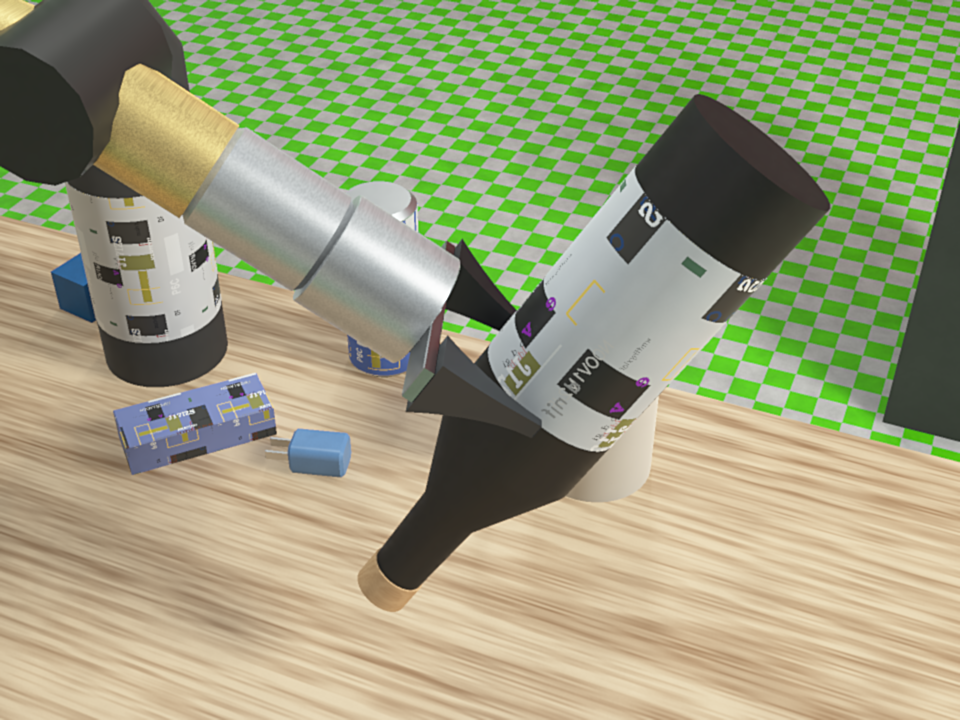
- farthest of the bottle at pixel <609, 330> and the plug at pixel <314, 452>: the plug
- farthest of the spot at <194, 194> and the box at pixel <194, 423>: the box at pixel <194, 423>
- farthest of the spot at <405, 443> and the spot at <947, 280>: the spot at <947, 280>
- farthest of the spot at <140, 355> and the spot at <248, 110>: the spot at <248, 110>
- farthest of the spot at <174, 218> and the spot at <581, 217>: the spot at <581, 217>
